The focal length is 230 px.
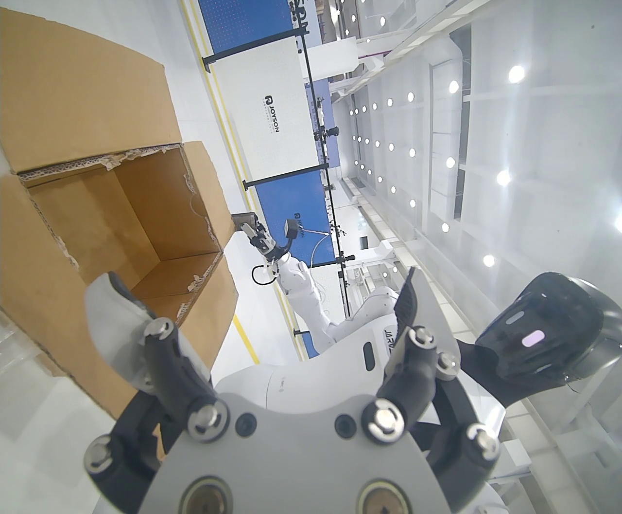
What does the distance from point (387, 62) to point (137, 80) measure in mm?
7779

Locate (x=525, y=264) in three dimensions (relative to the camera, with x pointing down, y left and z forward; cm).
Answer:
(5.3, -400.6, 387.9)

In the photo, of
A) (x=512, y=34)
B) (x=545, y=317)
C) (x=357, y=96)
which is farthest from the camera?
(x=357, y=96)

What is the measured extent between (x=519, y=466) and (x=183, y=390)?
5449 millimetres

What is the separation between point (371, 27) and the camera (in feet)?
18.116

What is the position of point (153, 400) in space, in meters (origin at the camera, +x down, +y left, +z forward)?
(0.049, 0.051, 0.080)

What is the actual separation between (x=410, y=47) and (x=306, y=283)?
6.956m

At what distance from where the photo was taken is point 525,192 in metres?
3.714

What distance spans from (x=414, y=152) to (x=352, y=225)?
2655mm

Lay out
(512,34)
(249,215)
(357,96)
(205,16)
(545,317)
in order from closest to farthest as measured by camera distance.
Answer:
(545,317) → (249,215) → (205,16) → (512,34) → (357,96)

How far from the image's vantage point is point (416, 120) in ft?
19.321

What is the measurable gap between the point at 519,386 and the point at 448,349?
1.689 ft

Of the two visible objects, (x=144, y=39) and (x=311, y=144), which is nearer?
(x=144, y=39)

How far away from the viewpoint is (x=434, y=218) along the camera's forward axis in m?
6.070

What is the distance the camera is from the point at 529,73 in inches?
124.61

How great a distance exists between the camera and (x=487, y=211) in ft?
14.748

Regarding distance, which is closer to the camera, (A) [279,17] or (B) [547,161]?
(A) [279,17]

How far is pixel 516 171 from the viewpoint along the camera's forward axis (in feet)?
12.430

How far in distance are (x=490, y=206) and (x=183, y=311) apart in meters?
5.786

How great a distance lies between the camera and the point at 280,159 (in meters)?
2.961

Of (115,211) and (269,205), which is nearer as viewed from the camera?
(115,211)

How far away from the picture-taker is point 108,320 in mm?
76

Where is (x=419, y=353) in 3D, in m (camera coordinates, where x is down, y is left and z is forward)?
(0.031, -0.041, 0.076)
